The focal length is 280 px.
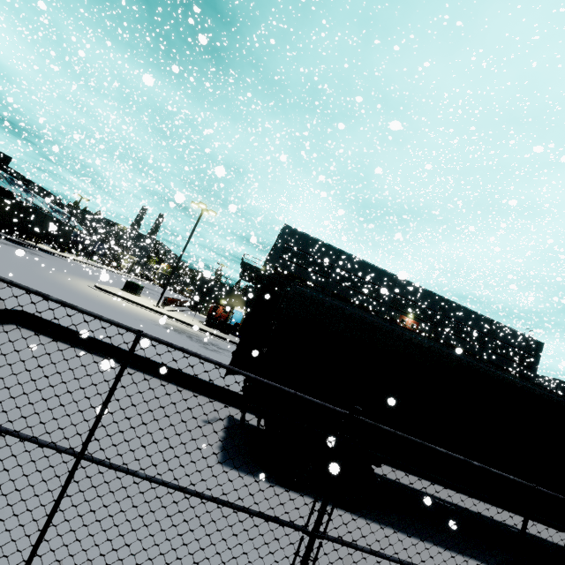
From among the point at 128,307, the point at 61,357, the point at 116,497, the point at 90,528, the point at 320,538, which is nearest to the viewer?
the point at 320,538

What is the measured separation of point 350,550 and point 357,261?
3485 cm

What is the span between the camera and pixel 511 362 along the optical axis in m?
39.8

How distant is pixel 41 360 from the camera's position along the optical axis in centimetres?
682

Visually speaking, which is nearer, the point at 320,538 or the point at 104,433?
the point at 320,538

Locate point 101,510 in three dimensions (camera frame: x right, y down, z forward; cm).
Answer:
(-203, 257, 318)

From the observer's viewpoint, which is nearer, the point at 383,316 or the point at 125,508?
the point at 125,508

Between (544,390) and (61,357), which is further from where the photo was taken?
(61,357)

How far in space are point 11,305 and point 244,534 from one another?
928 cm

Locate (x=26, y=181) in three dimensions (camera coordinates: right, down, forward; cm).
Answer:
(-5248, -2069, 5781)

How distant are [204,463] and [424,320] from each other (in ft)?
128

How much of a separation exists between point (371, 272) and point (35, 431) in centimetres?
3709

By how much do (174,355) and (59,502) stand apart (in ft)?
28.9

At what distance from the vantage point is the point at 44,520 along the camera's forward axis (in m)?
2.74

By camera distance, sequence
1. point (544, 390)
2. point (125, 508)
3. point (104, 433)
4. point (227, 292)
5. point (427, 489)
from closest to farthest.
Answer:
point (125, 508)
point (104, 433)
point (544, 390)
point (427, 489)
point (227, 292)

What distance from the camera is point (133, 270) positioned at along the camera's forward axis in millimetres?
79938

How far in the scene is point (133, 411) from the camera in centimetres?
624

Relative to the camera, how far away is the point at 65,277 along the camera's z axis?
21.4m

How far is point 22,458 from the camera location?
3.59m

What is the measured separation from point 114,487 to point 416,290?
132ft

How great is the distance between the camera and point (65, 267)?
29.3 meters

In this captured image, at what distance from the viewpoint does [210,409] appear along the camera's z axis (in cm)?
820

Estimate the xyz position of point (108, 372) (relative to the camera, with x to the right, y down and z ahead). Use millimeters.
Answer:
(-4783, 2482, 7750)
